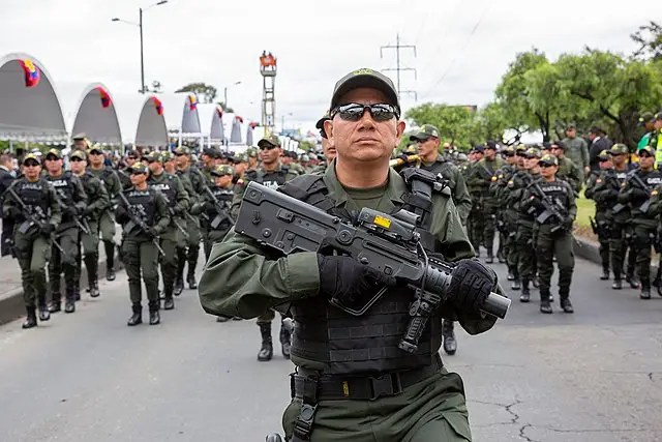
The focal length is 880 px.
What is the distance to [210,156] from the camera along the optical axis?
16141 mm

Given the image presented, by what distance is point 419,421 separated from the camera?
2.94m

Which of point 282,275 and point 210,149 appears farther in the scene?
point 210,149

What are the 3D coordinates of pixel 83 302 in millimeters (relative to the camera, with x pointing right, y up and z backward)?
(-3279, -1082, -11641)

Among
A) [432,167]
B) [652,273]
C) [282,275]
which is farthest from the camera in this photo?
[652,273]

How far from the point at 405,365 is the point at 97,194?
9.87 metres

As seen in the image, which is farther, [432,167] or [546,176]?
[546,176]

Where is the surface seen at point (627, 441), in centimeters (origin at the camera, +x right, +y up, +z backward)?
(179, -133, -530)

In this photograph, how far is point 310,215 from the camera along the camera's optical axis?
3.10m

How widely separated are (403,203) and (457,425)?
0.81 meters

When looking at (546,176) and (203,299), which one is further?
(546,176)

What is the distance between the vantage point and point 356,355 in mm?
2979

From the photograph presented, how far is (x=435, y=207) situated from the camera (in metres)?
3.21

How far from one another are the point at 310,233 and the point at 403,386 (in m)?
0.62

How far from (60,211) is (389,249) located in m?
7.93

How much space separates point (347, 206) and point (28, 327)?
24.4ft

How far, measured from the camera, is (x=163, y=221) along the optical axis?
10.1 meters

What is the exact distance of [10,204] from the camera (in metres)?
10.0

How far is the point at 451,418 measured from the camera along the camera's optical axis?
294 centimetres

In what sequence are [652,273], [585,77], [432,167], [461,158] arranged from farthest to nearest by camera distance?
[585,77]
[461,158]
[652,273]
[432,167]

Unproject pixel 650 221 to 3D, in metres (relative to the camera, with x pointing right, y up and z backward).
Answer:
(3.89, 0.00, -10.71)

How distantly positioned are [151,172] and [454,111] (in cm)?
6033

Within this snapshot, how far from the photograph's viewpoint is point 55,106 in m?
20.9
